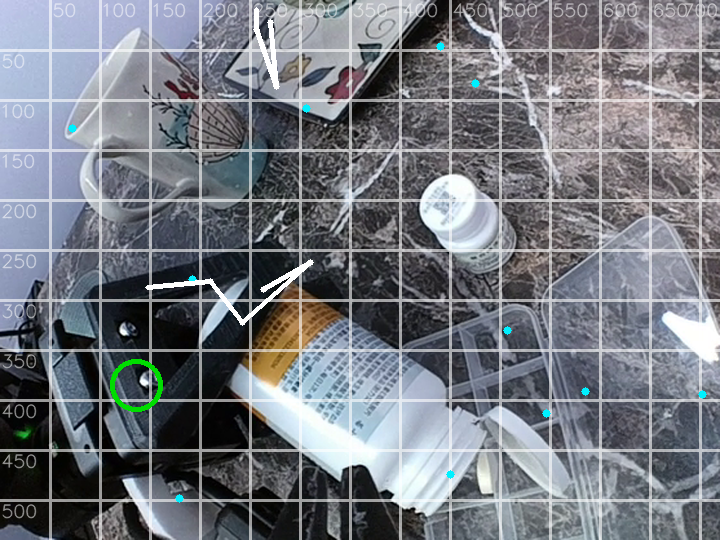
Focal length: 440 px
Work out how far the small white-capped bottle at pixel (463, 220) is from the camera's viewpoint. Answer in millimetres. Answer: Roughly 167 mm.
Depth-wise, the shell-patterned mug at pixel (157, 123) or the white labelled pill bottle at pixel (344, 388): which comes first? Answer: The white labelled pill bottle.
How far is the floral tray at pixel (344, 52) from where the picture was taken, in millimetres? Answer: Roughly 318 mm.
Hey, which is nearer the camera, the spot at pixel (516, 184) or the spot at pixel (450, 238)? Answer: The spot at pixel (450, 238).
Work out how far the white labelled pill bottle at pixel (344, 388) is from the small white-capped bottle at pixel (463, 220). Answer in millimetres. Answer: Roughly 78 mm.
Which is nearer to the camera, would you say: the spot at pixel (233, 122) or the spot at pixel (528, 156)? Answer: The spot at pixel (528, 156).
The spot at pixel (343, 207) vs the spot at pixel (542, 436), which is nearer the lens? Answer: The spot at pixel (542, 436).
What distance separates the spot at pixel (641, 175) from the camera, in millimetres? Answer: Roughly 177 mm.
